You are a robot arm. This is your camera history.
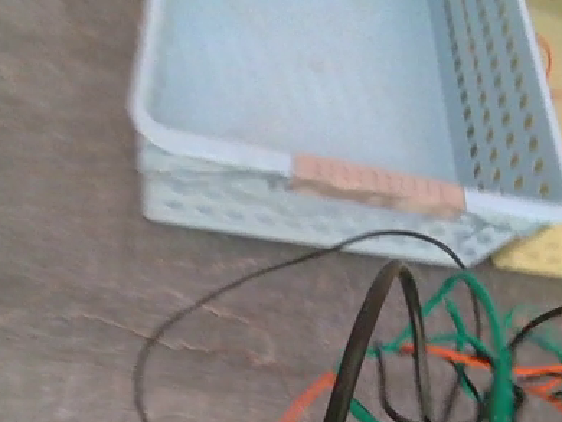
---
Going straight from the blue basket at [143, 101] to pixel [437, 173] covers 20.7 cm.
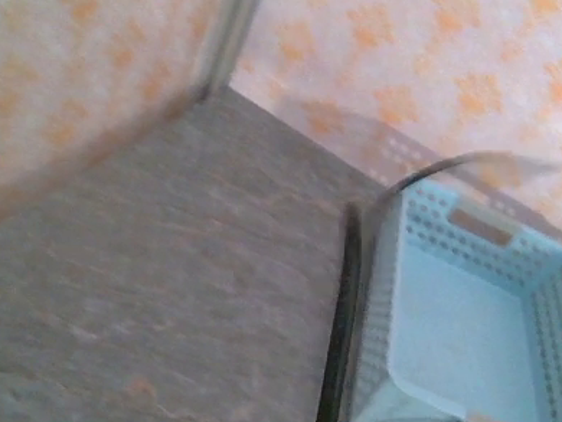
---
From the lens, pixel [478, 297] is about 62.3 cm away.
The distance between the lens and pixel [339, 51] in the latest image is 67.8 cm.
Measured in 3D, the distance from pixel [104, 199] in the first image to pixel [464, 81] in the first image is 24.4 cm.
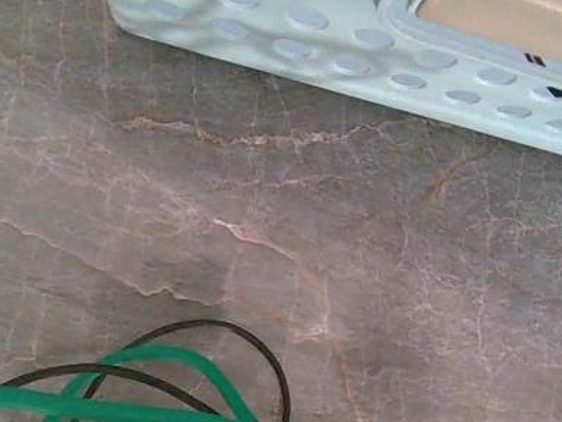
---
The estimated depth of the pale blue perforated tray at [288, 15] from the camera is 11.9 cm.
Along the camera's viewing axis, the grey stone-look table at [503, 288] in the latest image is 16.3 cm out.
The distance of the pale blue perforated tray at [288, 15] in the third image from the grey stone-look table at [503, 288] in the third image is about 10.0 cm.
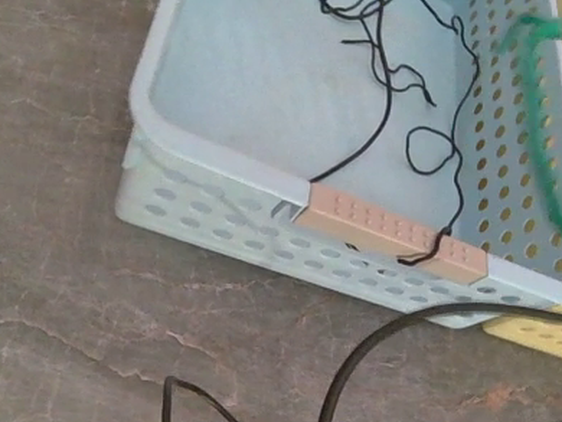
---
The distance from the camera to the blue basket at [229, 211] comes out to 22.3 cm.
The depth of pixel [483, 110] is 36.0 cm.
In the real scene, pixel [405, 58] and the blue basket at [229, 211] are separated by 22.1 cm, point to point.
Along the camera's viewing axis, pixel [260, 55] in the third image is 14.2 cm out.
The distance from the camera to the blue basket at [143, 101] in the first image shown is 22.5 cm.
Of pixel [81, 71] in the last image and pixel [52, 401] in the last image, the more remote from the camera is pixel [81, 71] in the last image.
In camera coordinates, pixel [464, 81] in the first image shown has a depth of 38.2 cm.
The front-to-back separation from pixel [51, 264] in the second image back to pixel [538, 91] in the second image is 16.2 cm.
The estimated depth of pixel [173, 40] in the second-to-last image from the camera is 14.6 cm.
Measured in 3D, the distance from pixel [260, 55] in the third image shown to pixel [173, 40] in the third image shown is 2.2 cm.
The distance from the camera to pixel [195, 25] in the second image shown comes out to 64.7 cm.
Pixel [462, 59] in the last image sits 40.2 cm from the camera.
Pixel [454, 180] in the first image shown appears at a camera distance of 36.3 cm.
